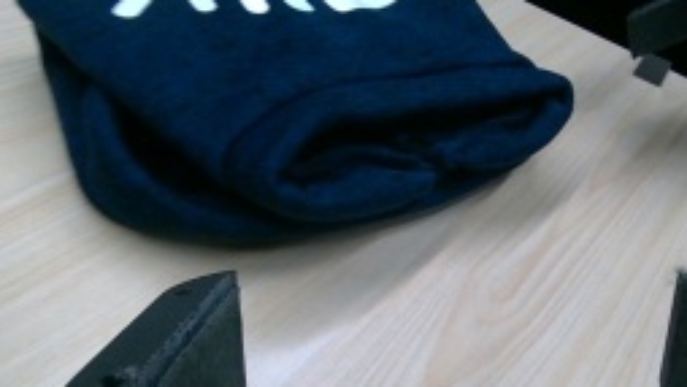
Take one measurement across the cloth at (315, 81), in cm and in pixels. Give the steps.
True size ≈ 20.0 cm
Edge pixels: (66, 132), (506, 43)
Size in the image = sqrt((506 - 66)^2 + (132 - 43)^2) = 449 px
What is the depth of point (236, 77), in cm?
21.5
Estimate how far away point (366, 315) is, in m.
0.212
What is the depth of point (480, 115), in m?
0.254
